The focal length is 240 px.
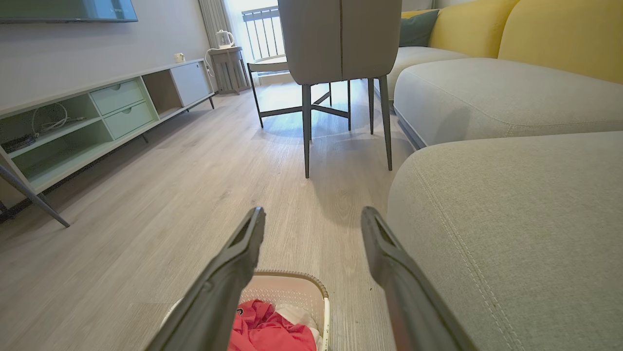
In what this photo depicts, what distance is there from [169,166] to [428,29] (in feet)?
8.584

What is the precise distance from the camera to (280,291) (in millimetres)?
539

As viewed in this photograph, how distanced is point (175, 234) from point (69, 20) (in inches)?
72.61

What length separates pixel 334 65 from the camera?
36.19 inches

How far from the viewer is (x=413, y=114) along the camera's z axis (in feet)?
4.050

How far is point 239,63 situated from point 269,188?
2983 mm

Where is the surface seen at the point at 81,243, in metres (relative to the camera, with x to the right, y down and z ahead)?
(-0.956, 0.294, 0.967)

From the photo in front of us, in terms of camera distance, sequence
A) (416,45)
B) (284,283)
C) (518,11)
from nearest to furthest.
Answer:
(284,283), (518,11), (416,45)

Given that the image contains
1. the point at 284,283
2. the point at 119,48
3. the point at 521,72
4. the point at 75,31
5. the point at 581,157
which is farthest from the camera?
the point at 119,48

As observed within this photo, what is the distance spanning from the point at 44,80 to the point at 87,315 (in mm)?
1713

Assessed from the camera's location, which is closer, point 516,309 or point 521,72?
point 516,309

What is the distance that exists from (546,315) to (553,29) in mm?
1594

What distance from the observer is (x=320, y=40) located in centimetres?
85.4

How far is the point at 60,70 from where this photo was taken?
5.204 feet

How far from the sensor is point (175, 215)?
104.7 centimetres

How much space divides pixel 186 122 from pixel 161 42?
3.179 ft

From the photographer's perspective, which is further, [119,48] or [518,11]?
[119,48]

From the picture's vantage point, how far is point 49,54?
1.519m

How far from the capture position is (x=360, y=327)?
0.547 m

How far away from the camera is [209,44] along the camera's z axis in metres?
3.467

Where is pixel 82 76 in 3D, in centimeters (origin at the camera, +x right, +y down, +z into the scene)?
(-172.1, -72.7, 174.3)

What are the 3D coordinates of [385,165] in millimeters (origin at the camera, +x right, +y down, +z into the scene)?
(361, -39, 1160)

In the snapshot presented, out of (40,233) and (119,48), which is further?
(119,48)
